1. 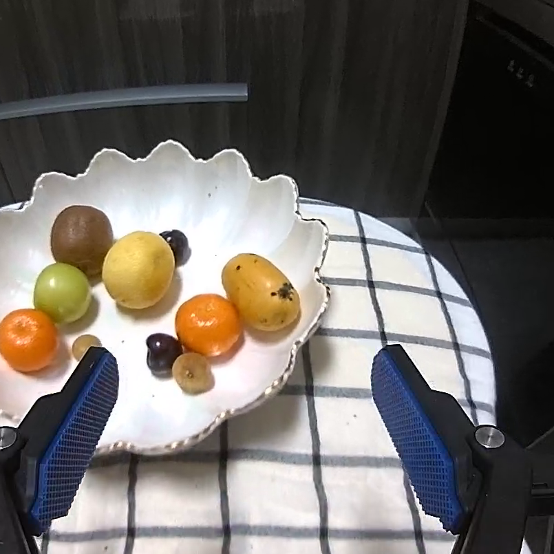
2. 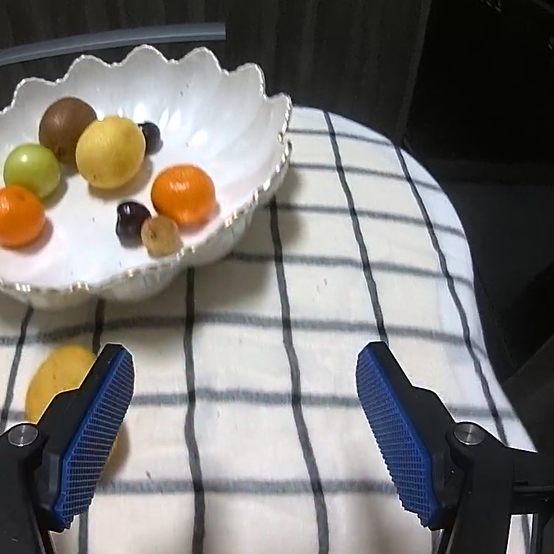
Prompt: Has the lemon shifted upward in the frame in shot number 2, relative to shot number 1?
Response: Yes

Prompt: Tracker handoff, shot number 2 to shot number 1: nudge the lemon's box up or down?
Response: Down

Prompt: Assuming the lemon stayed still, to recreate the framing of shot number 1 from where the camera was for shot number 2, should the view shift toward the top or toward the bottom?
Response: Toward the top

